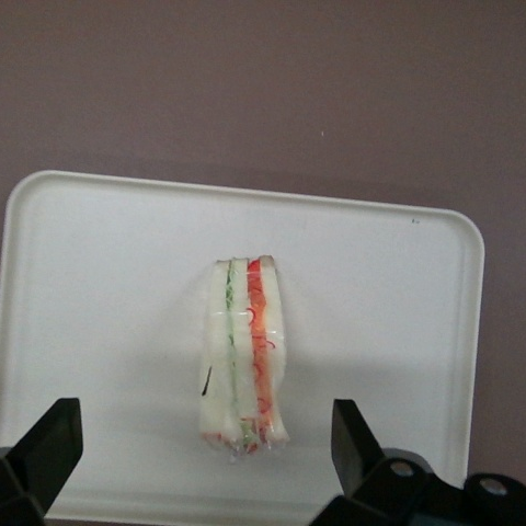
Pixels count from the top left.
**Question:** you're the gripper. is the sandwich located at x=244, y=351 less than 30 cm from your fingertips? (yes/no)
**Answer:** Yes

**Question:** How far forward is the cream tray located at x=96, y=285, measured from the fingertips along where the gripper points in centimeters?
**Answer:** About 17.9 cm

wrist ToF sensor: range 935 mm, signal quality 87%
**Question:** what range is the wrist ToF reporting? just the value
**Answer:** 935 mm

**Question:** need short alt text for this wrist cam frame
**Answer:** Wrapped sandwich on a white tray

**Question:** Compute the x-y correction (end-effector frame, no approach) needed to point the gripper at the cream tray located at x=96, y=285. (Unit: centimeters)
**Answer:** Left: 10.2 cm, then up: 1.0 cm

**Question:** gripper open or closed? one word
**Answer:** Open

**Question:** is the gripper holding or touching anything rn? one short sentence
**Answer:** No, the gripper isn't holding anything.

